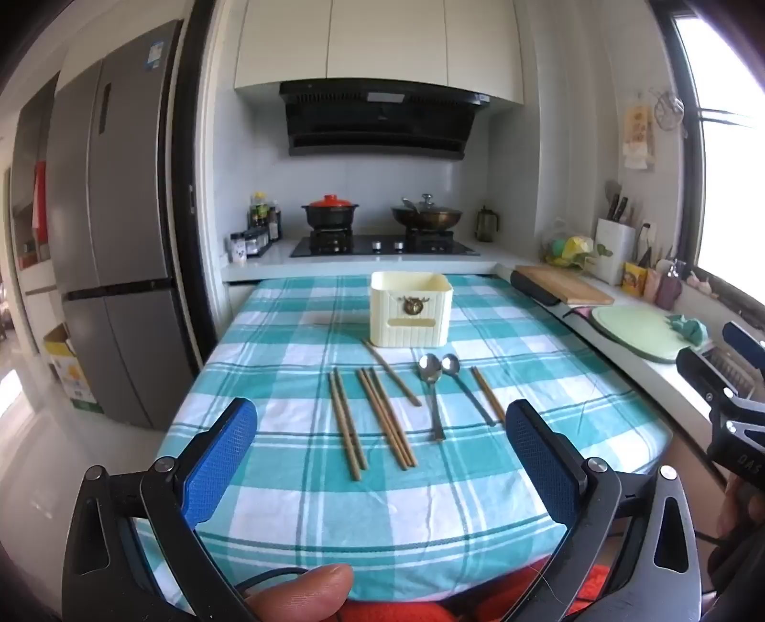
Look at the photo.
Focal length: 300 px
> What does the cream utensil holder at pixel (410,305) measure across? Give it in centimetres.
About 15.8 cm, judging by the image.
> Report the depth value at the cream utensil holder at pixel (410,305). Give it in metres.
0.567 m.
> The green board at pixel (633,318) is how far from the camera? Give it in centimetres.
The depth is 58.9 cm.
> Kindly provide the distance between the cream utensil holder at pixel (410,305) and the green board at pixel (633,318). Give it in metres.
Straight line: 0.638 m.
